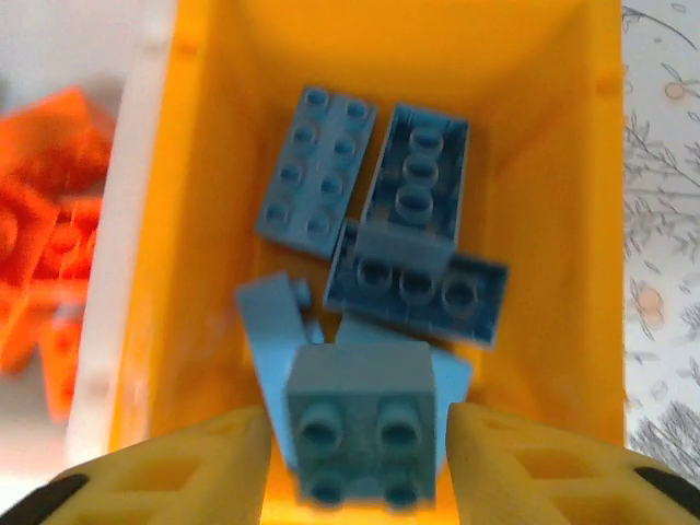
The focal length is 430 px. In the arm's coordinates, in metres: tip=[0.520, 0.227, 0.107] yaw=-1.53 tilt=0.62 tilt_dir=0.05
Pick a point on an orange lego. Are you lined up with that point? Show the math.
Orange lego: pixel (59, 343)
Going straight down, the gripper lands at: (358, 424)
Offset right in the picture: about -0.103 m
Offset up in the picture: about 0.018 m
Picture right, in the arm's axes = (cos(yaw), sin(yaw)) = (cos(-1.53), sin(-1.53)) = (0.041, -0.999)
Picture up, in the arm's axes = (-sin(yaw), cos(yaw)) = (0.999, 0.041)
Move = offset right * picture right + offset up * picture up = -0.103 * (0.041, -0.999) + 0.018 * (0.999, 0.041) = (0.014, 0.104) m
New position = tip + move = (0.520, 0.227) + (0.014, 0.104) = (0.534, 0.331) m
Distance to move = sqrt(0.014^2 + 0.104^2) = 0.105 m
Lined up (within 0.02 m)? 0.105 >= 0.02, so no
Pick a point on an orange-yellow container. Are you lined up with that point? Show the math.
Orange-yellow container: pixel (528, 68)
Going straight down, the gripper lands at: (358, 424)
Offset right in the picture: about 0.056 m
Offset up in the picture: about 0.103 m
Picture right, in the arm's axes = (cos(yaw), sin(yaw)) = (cos(-1.53), sin(-1.53)) = (0.041, -0.999)
Picture up, in the arm's axes = (-sin(yaw), cos(yaw)) = (0.999, 0.041)
Move = offset right * picture right + offset up * picture up = 0.056 * (0.041, -0.999) + 0.103 * (0.999, 0.041) = (0.105, -0.052) m
New position = tip + move = (0.520, 0.227) + (0.105, -0.052) = (0.625, 0.175) m
Distance to move = sqrt(0.105^2 + (-0.052)^2) = 0.117 m
Lined up (within 0.02 m)? 0.117 >= 0.02, so no
